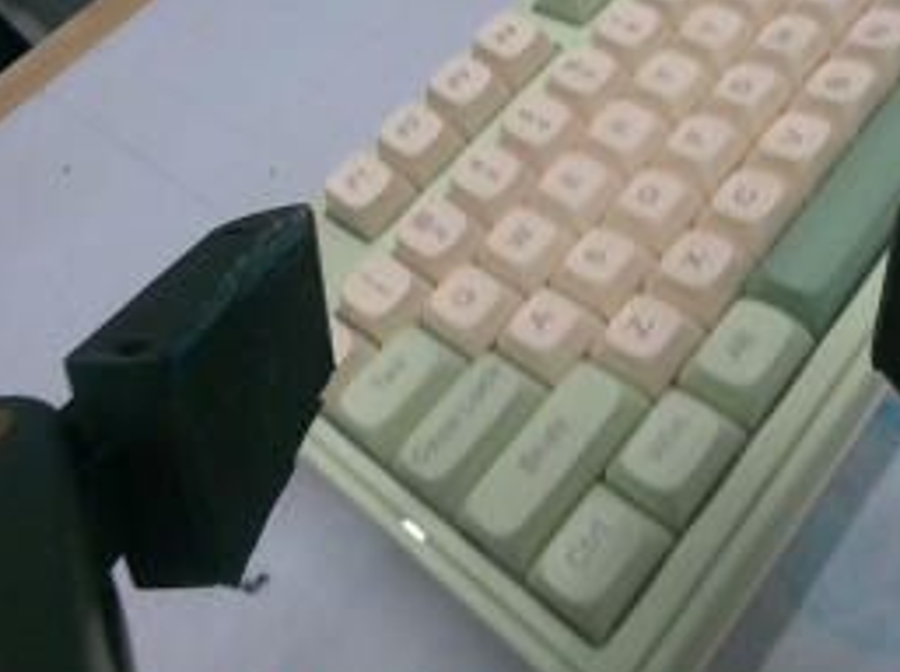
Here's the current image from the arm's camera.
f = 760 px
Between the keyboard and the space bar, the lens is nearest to the space bar.
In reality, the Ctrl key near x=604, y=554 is 1.7 cm wide.
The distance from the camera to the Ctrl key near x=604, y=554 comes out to 12.9 cm.
